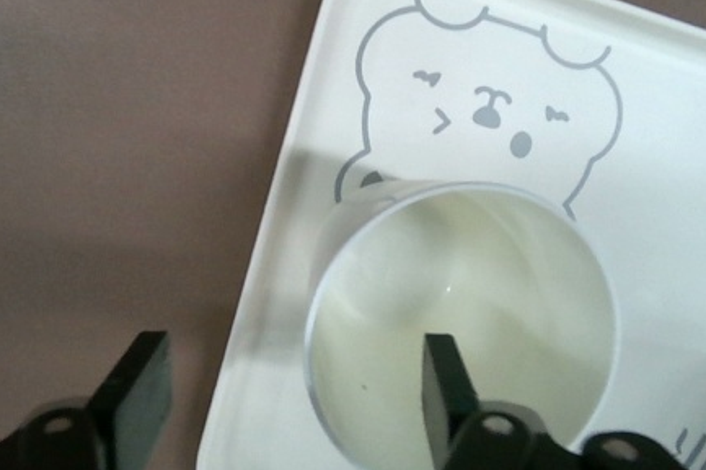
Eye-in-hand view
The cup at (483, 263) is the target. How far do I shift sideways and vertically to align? right by 0.061 meters; up by 0.016 meters
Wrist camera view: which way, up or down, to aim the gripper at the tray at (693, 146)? up
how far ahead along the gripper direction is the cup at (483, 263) roughly 0.055 meters
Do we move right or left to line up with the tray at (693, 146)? right
